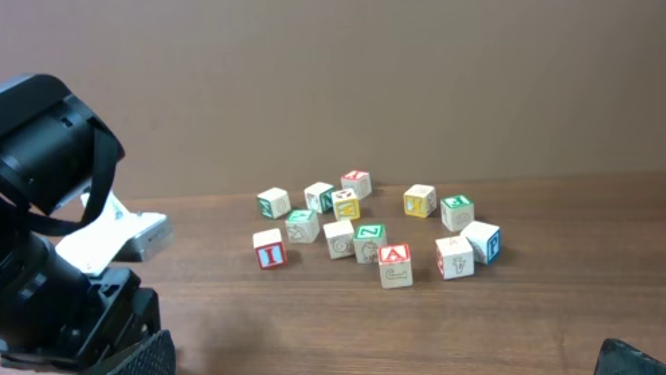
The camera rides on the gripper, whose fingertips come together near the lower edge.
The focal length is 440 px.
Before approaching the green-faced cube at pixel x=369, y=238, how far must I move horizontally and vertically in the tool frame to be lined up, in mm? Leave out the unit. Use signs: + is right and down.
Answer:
(-18, 156)
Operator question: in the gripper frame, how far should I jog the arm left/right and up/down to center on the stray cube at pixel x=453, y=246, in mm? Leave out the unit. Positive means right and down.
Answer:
(64, 145)
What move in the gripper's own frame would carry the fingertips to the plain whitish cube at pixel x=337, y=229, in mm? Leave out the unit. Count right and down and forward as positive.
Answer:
(-54, 158, 351)
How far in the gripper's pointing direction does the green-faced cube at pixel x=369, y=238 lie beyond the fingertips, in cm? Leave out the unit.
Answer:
32.7
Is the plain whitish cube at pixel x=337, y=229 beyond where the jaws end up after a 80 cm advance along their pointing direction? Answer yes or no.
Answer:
no
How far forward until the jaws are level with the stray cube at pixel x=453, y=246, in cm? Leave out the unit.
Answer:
29.3
